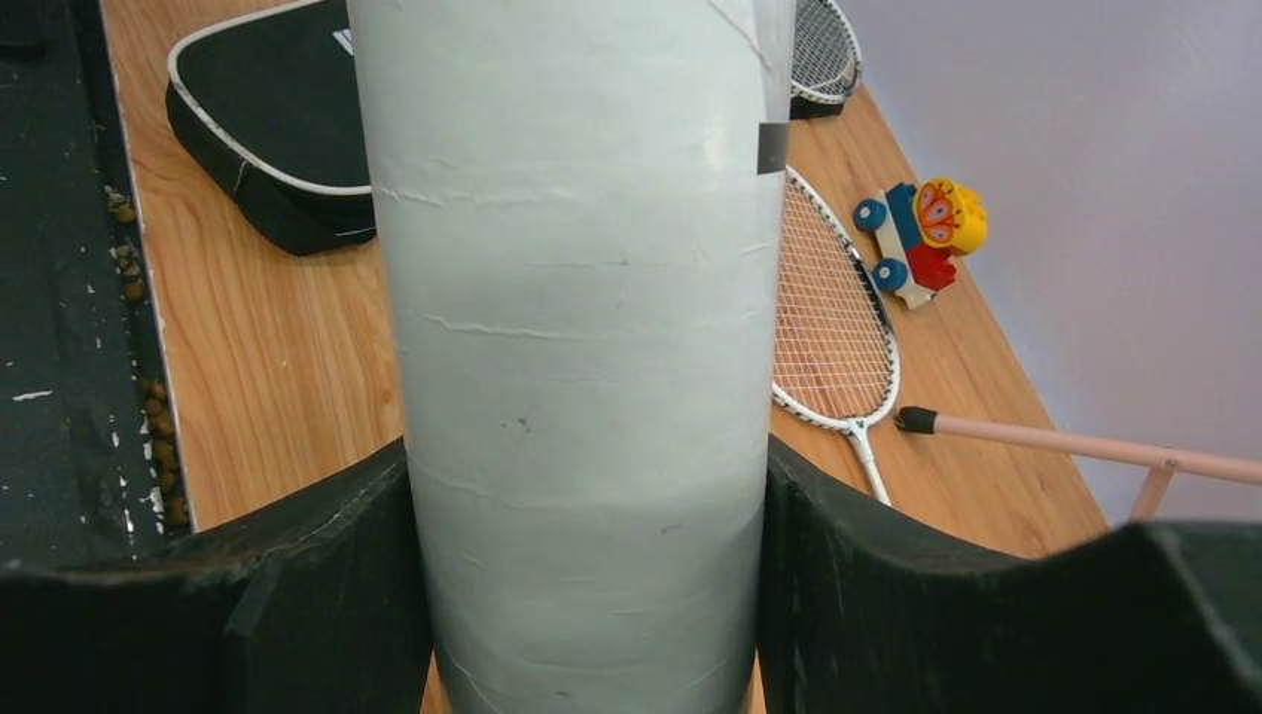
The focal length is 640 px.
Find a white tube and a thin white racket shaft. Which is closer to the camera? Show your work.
White tube: pixel (576, 200), depth ~ 7.1 cm
Thin white racket shaft: pixel (856, 435), depth ~ 42.7 cm
Comparison: 7.1 < 42.7
Closer to the camera: white tube
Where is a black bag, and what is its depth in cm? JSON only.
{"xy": [261, 88], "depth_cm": 26.9}
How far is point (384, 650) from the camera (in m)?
0.099
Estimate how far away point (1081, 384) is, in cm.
63.0
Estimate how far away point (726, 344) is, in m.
0.082
